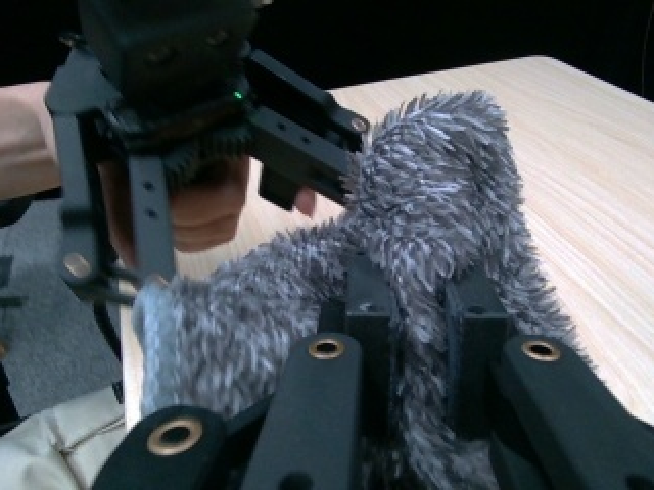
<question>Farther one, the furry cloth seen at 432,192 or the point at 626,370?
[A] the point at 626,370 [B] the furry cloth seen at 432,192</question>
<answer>A</answer>
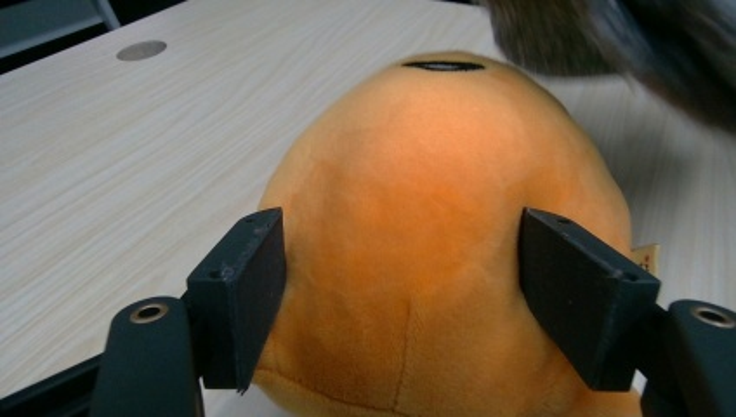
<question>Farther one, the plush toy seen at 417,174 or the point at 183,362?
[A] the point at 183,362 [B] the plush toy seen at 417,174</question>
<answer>B</answer>
